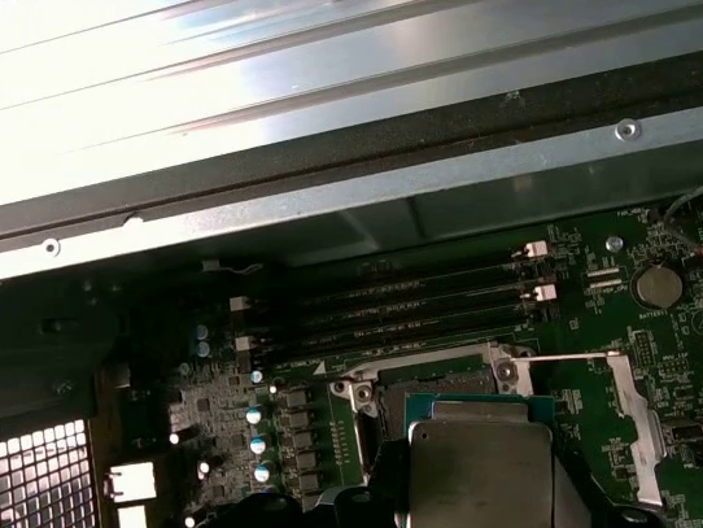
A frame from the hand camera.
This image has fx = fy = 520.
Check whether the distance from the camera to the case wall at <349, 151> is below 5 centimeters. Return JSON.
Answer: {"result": false}
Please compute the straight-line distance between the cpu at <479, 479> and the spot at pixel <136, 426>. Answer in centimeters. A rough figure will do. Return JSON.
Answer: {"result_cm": 20}
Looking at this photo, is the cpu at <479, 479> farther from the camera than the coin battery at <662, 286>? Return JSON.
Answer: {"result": false}
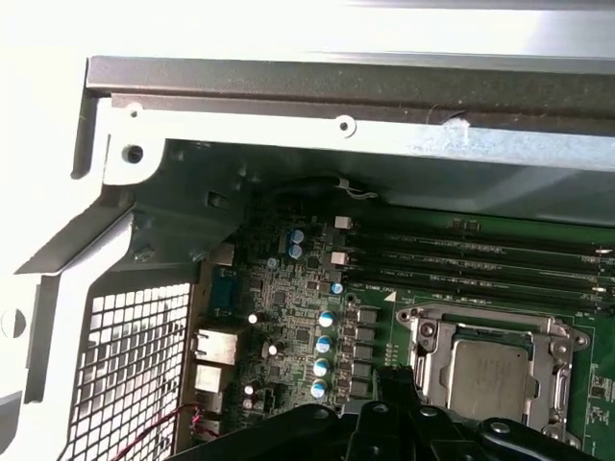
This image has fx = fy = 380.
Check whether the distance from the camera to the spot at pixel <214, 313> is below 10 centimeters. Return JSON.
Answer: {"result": false}
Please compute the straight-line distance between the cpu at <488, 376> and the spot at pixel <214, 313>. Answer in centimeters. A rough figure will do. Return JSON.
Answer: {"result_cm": 16}
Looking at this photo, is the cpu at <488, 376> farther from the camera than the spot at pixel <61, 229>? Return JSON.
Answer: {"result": true}
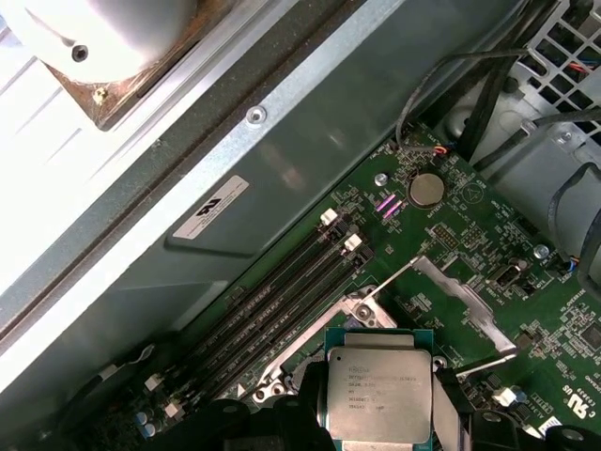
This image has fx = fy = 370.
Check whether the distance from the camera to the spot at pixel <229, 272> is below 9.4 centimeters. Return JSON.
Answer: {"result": false}
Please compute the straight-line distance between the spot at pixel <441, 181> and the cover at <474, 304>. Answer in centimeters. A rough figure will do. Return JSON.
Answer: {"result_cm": 7}
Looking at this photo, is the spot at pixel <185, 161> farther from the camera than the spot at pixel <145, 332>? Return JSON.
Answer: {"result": false}
